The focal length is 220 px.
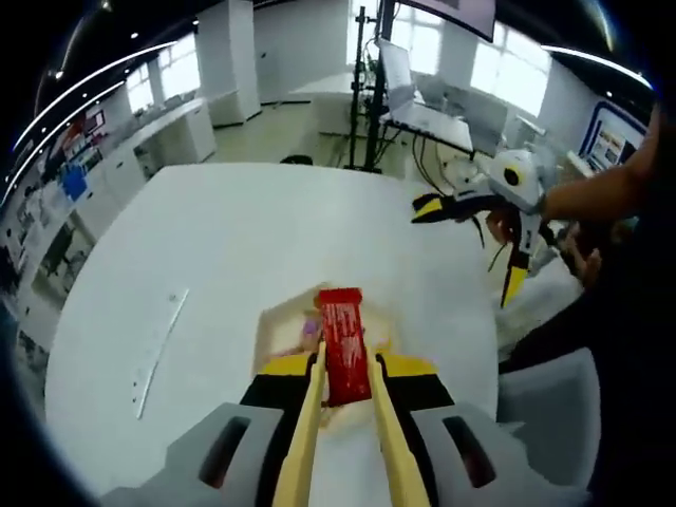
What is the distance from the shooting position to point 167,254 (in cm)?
40.3

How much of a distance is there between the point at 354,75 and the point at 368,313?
57.92 inches

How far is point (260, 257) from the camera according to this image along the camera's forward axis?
407mm

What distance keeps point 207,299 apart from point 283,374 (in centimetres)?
34.6

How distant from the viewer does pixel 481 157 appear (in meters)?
2.512

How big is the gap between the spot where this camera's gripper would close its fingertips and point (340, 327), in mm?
19

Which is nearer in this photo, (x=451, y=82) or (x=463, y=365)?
(x=463, y=365)

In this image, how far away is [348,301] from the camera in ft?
0.518

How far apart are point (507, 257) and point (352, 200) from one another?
1586 millimetres

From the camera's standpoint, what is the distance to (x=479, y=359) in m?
0.290

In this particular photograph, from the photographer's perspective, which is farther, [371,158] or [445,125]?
[371,158]

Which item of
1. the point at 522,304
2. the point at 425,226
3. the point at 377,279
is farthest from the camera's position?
the point at 522,304

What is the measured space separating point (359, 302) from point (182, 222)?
0.551 m

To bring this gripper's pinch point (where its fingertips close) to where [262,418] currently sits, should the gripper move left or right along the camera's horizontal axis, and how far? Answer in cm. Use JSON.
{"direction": "left", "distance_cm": 2.3}

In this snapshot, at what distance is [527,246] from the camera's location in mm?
200

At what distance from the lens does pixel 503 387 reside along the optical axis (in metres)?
0.259

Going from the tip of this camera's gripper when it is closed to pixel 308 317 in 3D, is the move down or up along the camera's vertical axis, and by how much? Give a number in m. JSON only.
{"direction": "down", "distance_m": 0.037}

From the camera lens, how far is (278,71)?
3.105 m

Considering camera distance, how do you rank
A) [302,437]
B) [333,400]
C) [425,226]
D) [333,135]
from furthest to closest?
[333,135]
[425,226]
[333,400]
[302,437]

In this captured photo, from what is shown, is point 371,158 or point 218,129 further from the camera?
point 218,129

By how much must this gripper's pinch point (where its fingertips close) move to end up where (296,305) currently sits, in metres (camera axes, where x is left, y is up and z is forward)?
(0.072, -0.022, 0.202)

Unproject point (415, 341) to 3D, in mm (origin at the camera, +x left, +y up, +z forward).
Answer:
(-108, -129, 316)

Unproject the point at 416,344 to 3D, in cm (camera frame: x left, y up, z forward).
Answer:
(-10.9, -13.3, 31.2)

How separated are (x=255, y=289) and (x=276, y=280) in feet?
0.136

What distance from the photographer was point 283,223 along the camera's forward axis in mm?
464

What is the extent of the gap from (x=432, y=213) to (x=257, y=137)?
10.301 ft

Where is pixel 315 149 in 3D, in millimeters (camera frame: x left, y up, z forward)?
(345, 1227, 2309)
